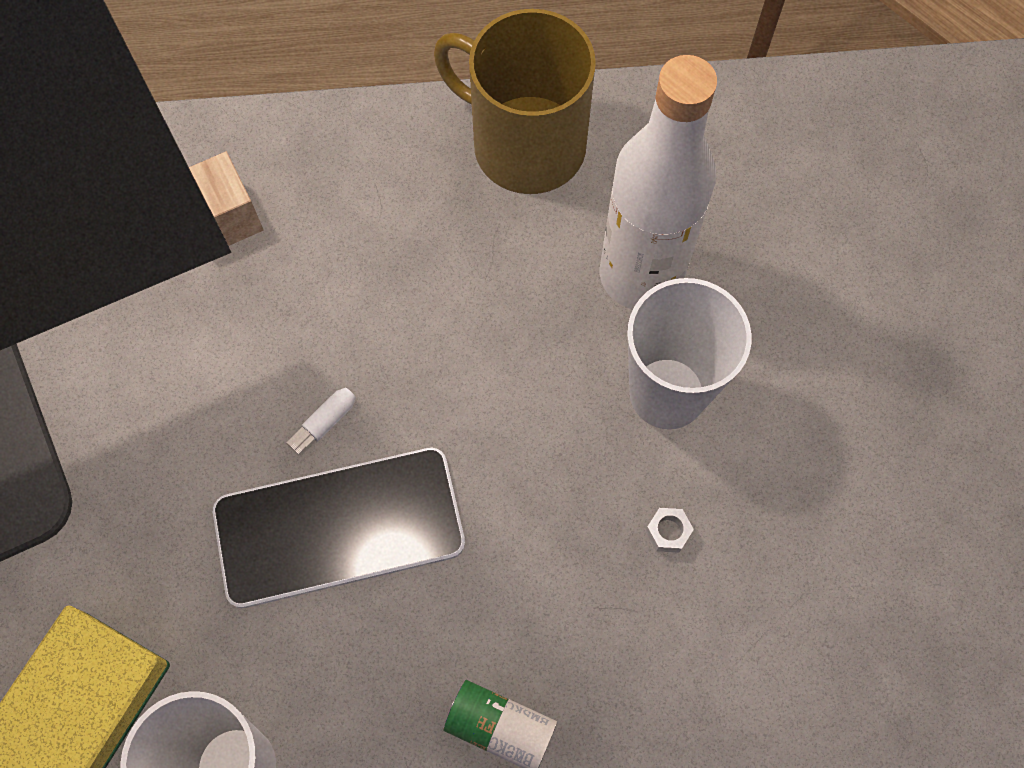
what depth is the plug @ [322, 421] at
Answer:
0.767 metres
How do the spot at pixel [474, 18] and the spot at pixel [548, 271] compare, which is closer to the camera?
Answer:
the spot at pixel [548, 271]
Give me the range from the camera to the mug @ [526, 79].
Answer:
0.843 metres
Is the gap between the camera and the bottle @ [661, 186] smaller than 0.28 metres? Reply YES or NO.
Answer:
NO
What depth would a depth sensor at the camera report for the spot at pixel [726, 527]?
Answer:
0.757 metres
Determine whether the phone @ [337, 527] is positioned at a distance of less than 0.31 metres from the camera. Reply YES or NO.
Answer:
NO
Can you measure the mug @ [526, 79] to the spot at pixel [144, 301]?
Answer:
0.315 metres
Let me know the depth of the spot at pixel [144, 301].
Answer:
0.812 metres
